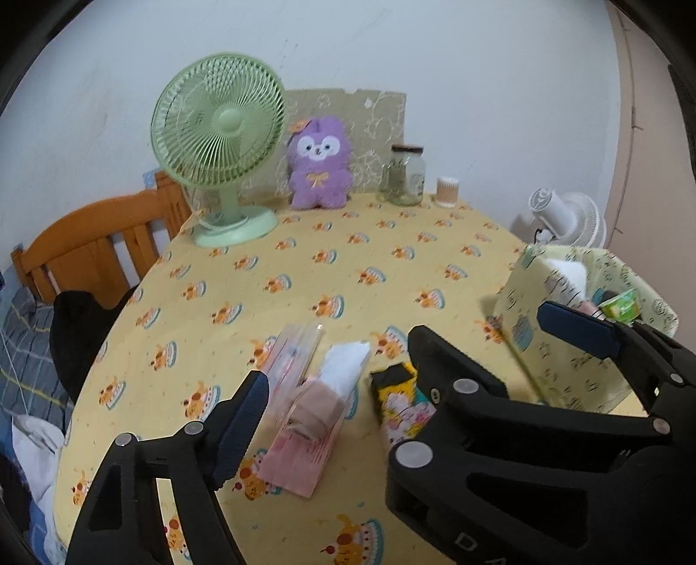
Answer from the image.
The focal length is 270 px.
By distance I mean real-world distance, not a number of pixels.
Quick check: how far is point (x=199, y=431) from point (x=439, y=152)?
75.2cm.

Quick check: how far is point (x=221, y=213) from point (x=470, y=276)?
44.9cm.

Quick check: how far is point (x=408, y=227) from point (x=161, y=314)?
42.3cm.

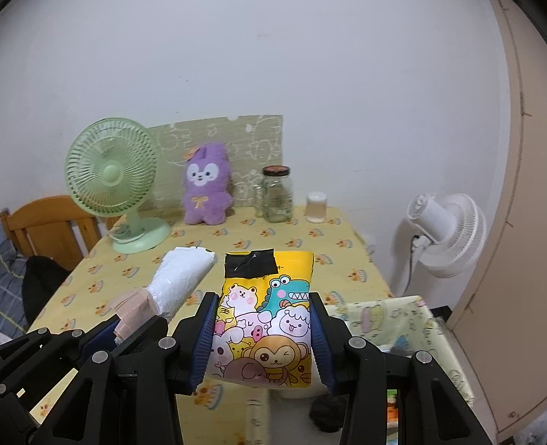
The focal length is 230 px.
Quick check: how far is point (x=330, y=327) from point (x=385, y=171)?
71.6cm.

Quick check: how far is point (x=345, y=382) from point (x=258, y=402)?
11.1cm.

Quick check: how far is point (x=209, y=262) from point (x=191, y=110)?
56.8cm.

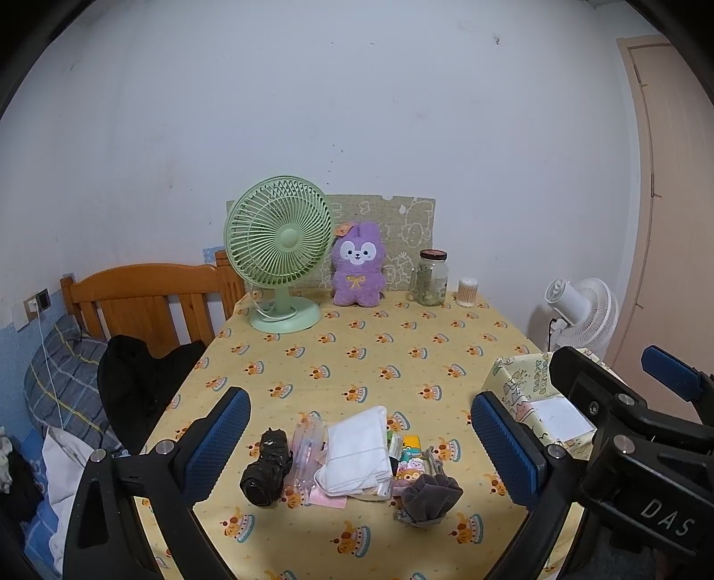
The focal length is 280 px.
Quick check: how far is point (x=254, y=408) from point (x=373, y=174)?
62.5cm.

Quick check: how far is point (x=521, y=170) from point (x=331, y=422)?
86.4cm.

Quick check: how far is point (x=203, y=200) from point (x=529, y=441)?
85.5cm.

